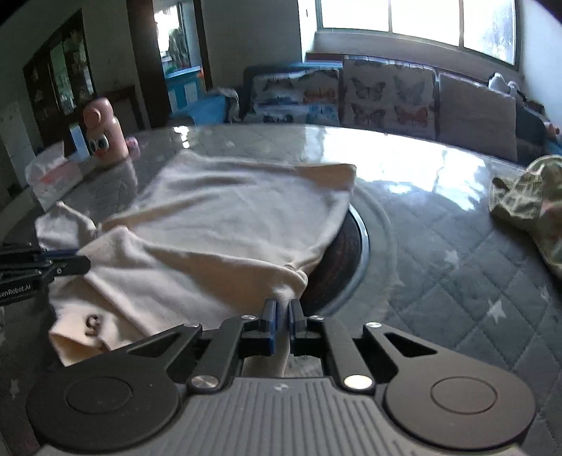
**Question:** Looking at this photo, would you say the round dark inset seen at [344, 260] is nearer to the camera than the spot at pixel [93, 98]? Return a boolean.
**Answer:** true

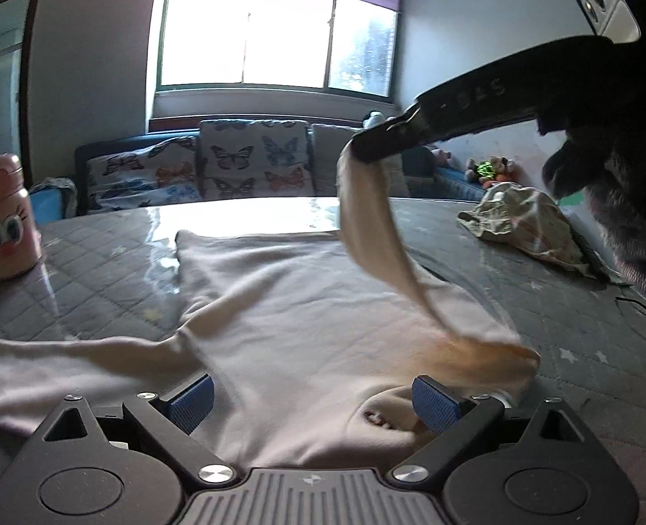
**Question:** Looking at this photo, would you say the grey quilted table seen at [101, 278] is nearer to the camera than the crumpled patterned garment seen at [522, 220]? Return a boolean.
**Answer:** true

